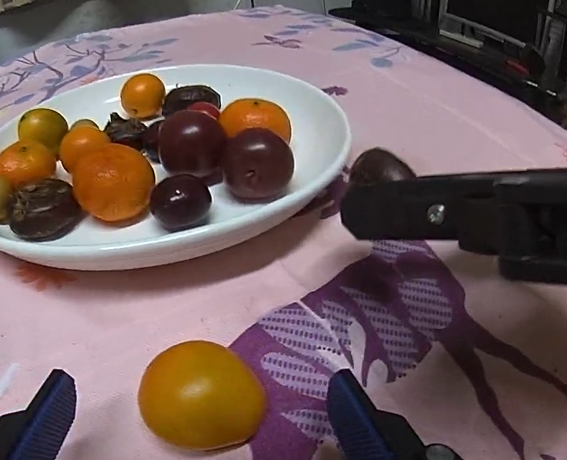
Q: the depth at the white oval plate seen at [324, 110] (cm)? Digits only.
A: 26.4
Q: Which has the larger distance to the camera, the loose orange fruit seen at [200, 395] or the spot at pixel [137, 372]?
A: spot at pixel [137, 372]
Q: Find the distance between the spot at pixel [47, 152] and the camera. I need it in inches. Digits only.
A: 8.3
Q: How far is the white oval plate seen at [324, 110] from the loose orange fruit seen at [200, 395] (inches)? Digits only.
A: 8.3
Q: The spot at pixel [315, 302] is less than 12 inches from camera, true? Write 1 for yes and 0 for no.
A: 1
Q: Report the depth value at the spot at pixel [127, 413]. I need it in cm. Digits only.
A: 12.5
